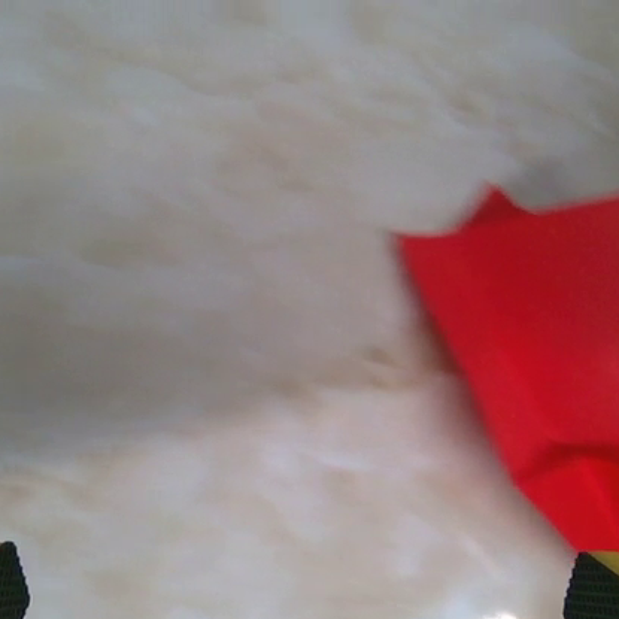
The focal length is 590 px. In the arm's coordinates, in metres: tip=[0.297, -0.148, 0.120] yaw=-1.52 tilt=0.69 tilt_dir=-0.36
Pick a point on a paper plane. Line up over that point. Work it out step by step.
Paper plane: at (555, 358)
Spot straight below the gripper: (195, 516)
Gap right in the picture ≈ 0.135 m
Gap up in the picture ≈ 0.057 m
Picture right, in the arm's axes = (cos(yaw), sin(yaw)) = (cos(-1.52), sin(-1.52)) = (0.051, -0.999)
Picture up, in the arm's axes = (-sin(yaw), cos(yaw)) = (0.999, 0.051)
Move = gap right × picture right + gap up × picture up = 0.135 × (0.051, -0.999) + 0.057 × (0.999, 0.051) = (0.064, -0.132) m
New position = tip + move = (0.297, -0.148) + (0.064, -0.132) = (0.361, -0.280) m
Distance to move = √(0.064² + (-0.132)²) = 0.147 m
Lined up before the move (within 0.02 m)? 0.147 ≥ 0.02, so no
